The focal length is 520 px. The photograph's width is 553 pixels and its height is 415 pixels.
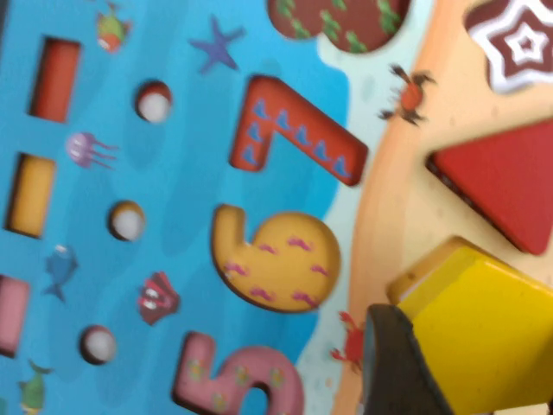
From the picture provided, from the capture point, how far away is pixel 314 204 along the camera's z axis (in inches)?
5.54

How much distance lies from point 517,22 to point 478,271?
67mm

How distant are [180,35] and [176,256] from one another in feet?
0.200

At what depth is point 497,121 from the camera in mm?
133

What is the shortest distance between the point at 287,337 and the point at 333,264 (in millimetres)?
24

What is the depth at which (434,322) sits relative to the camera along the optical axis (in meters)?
0.113

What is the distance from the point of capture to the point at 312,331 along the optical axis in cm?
14.1

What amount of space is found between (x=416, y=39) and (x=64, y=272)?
0.116 meters

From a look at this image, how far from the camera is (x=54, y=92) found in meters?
0.154

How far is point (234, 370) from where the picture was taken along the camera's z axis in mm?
146

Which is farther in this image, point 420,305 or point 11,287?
point 11,287

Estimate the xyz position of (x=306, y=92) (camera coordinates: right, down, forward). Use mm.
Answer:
(7, -32, 140)

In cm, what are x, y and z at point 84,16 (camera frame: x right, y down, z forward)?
(-5.5, -5.5, 15.0)

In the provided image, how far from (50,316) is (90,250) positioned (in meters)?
0.023

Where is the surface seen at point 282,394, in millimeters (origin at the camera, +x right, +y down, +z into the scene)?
(1, 50, 143)

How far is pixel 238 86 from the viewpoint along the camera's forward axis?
0.469ft

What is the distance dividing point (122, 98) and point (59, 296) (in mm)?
60

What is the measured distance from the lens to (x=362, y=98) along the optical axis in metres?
0.138

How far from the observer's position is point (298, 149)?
5.57 inches
